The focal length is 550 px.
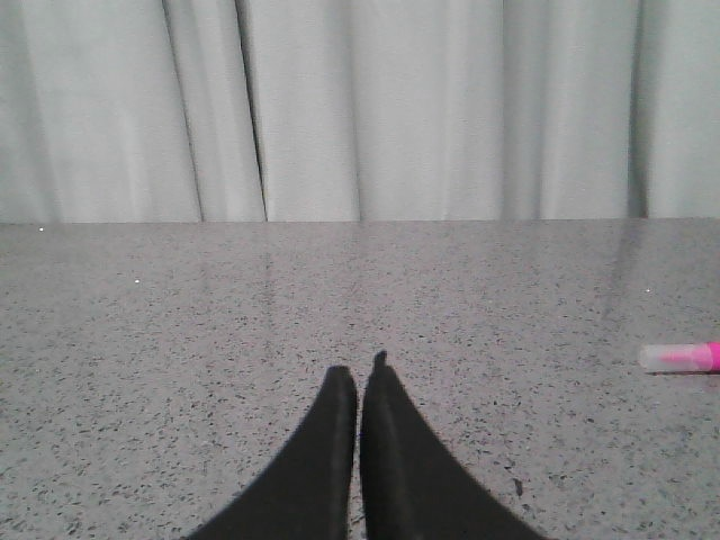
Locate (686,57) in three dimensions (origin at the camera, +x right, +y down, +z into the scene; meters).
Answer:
(0.320, -0.186, 0.549)

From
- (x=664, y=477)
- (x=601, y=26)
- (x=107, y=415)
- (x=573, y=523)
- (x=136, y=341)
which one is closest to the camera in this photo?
(x=573, y=523)

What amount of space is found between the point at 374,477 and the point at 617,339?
0.31 m

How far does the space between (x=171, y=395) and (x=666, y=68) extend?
0.55 m

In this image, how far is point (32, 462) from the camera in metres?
0.26

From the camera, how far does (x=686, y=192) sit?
0.59 meters

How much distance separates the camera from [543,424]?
0.27 meters

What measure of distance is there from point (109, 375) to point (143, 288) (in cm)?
13.6

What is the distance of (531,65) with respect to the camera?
0.58m

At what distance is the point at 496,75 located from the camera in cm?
56.1

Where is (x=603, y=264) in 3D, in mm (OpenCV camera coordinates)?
(206, 15, 474)

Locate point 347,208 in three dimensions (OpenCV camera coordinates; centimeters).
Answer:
(-1.5, -4.4, 61.9)

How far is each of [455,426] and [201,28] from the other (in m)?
0.48

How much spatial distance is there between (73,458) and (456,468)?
24.5 centimetres

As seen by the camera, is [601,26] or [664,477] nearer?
[664,477]

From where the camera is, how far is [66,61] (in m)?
0.59

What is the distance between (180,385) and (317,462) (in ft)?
0.86

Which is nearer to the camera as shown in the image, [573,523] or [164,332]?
[573,523]

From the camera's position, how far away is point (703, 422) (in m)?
0.27

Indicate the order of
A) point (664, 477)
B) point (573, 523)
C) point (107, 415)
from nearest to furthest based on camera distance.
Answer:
point (573, 523) → point (664, 477) → point (107, 415)

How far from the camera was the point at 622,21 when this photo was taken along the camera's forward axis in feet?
1.82

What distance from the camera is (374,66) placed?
1.947 ft

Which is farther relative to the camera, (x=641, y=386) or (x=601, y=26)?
(x=601, y=26)
